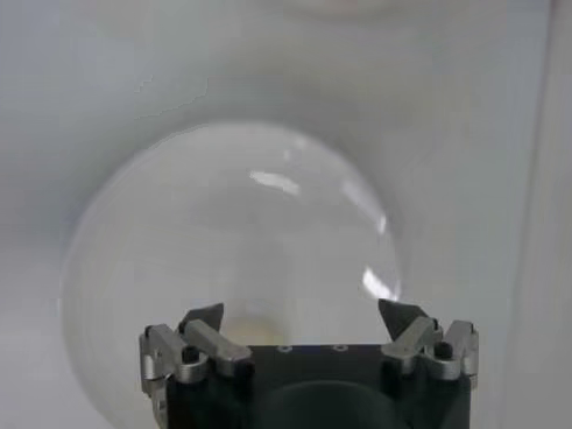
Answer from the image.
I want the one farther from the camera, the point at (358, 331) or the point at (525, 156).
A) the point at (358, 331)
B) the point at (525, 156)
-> B
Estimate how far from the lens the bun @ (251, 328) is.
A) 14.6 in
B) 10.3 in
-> A
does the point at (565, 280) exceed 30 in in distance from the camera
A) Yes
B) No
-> B
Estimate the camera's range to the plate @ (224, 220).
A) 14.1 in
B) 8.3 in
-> A
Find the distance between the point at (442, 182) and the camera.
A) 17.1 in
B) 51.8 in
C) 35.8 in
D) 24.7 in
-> A
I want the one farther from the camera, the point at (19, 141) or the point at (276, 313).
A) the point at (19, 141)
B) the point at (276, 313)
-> B
